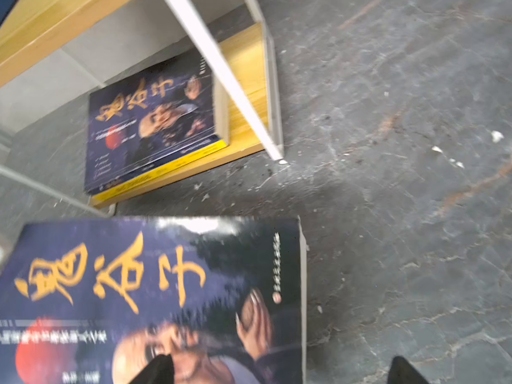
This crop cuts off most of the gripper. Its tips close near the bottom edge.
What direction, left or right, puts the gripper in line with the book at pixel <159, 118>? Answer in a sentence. Aligning the TCP with the book at pixel <159, 118> requires a shift to the left.
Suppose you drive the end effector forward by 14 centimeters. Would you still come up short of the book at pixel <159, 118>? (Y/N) Y
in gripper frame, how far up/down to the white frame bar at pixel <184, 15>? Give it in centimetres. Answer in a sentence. The up/down move of the end effector in its own frame that lines it up with the white frame bar at pixel <184, 15> is 11.1 centimeters up.
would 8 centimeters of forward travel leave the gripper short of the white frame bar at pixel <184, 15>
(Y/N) Y
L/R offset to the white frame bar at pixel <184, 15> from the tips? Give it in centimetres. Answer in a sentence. The off-center distance of the white frame bar at pixel <184, 15> from the gripper centerline is 6.7 centimeters left.
